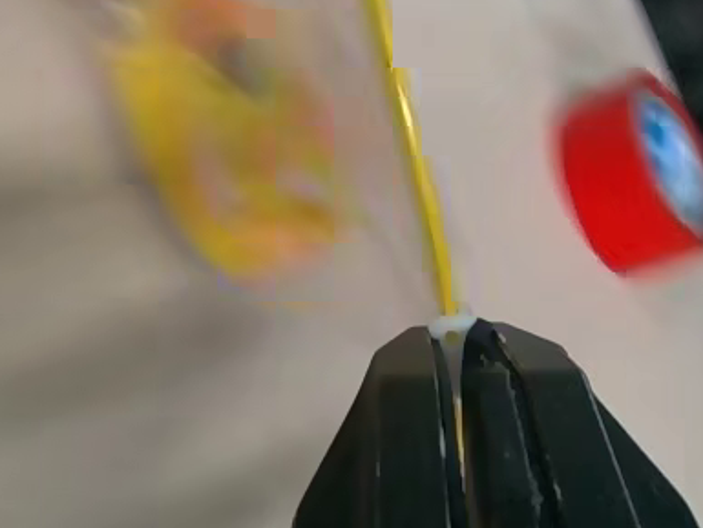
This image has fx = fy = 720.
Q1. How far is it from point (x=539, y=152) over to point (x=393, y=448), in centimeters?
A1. approximately 31.4 centimeters

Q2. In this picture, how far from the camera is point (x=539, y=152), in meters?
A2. approximately 0.358 meters

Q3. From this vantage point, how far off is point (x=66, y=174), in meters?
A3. approximately 0.171 meters

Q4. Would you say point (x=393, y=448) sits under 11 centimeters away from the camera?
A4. yes

